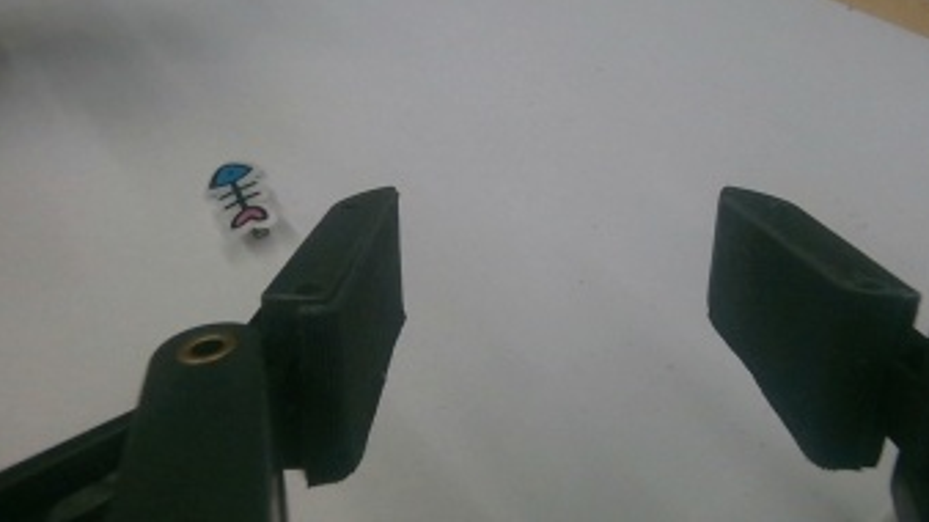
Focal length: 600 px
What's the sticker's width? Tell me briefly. I'd estimate 2.2cm.
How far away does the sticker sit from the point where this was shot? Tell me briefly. About 24.6cm.
